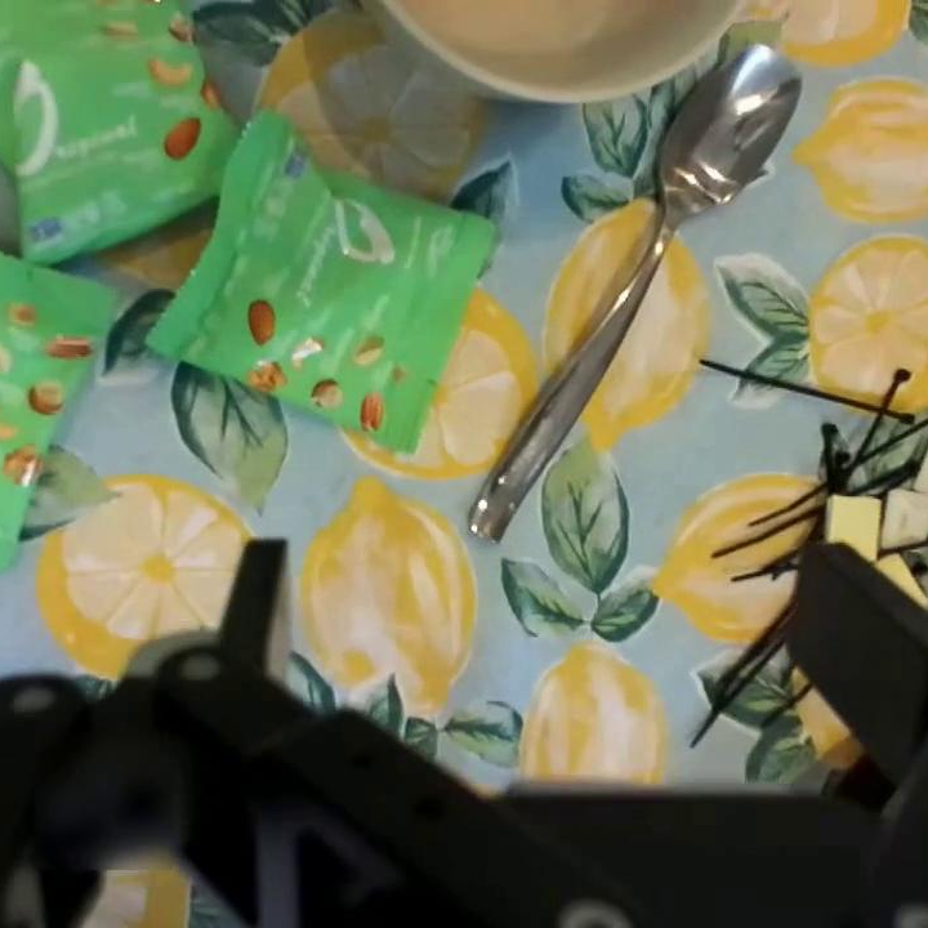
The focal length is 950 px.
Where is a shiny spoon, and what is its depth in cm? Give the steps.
Position in the image: (728, 126)
Edge pixels: (485, 538), (773, 51)
Apparent size = √((773 - 485)² + (538 - 51)²) = 566 px
True size ≈ 19.7 cm
Depth = focal length · true size / apparent size = 950 · 19.7 / 566 = 33.1 cm
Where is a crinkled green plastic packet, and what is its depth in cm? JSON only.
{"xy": [70, 75], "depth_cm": 28.9}
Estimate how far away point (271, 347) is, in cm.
31.4
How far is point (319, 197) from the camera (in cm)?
30.5
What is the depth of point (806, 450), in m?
0.38
